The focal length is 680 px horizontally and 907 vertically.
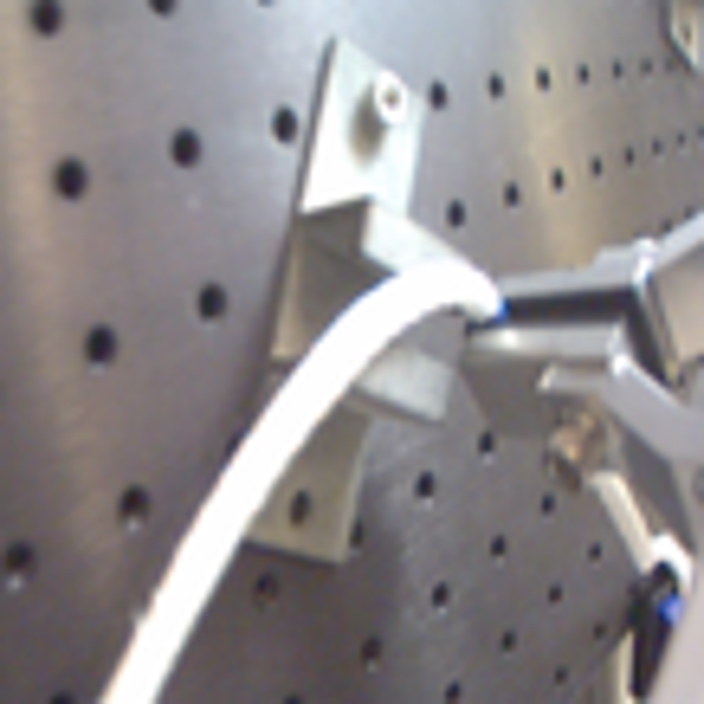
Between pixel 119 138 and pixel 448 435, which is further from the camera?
pixel 448 435

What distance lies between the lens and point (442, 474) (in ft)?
0.582

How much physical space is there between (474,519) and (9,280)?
129 millimetres

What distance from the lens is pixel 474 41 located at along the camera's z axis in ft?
0.602

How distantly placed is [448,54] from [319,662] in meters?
0.123

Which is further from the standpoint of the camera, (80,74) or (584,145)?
(584,145)

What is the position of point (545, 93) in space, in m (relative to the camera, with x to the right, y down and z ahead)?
(0.061, -0.062, 0.204)

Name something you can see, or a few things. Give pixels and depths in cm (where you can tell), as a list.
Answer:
- silvery bracket (358, 164): 15.5 cm
- cable (287, 455)

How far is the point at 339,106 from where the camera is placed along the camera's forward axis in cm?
15.1

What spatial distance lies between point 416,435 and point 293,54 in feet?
0.251

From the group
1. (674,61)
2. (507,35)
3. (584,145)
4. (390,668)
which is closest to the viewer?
(390,668)

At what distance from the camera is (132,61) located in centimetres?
12.4

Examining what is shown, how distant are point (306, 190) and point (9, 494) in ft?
0.255

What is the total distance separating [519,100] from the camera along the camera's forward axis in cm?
19.6

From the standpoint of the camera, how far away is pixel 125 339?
4.93 inches

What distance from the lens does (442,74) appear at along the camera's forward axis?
176 mm

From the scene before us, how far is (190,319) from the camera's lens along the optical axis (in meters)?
0.134

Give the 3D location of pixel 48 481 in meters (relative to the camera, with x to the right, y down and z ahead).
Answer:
(-0.056, 0.018, 0.116)
